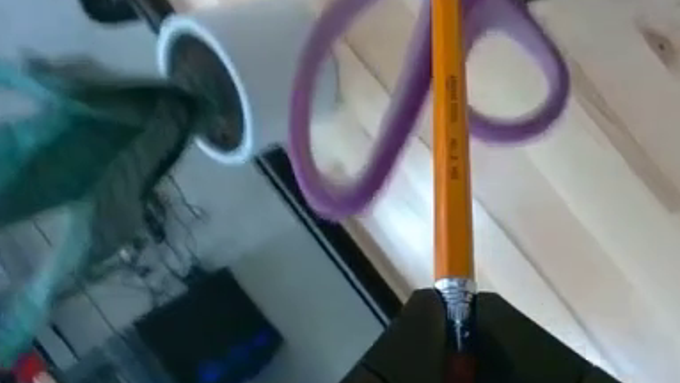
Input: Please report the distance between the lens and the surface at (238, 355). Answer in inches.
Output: 104.3 in
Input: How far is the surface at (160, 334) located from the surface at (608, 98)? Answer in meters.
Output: 2.607 m
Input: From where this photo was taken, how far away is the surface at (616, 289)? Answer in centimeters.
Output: 29.9 cm
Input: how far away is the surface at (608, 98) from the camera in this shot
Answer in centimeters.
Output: 26.1 cm
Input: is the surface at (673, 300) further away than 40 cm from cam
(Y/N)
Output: N
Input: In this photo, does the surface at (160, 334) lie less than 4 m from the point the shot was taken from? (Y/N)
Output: Y
